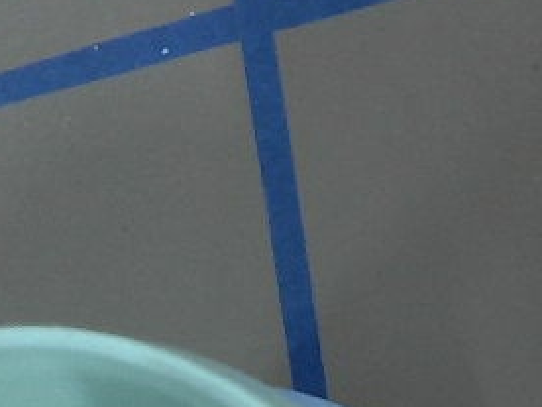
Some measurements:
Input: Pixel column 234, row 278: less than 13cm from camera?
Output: Nope
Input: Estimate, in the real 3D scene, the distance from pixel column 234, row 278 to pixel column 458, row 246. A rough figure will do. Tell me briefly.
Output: It comes to 6cm.
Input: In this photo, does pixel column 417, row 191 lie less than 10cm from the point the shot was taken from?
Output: Nope
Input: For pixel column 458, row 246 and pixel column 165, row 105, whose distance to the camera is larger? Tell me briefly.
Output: Pixel column 165, row 105.
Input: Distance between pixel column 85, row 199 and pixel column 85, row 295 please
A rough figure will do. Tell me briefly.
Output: Close to 3cm.
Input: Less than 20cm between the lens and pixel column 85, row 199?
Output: Nope
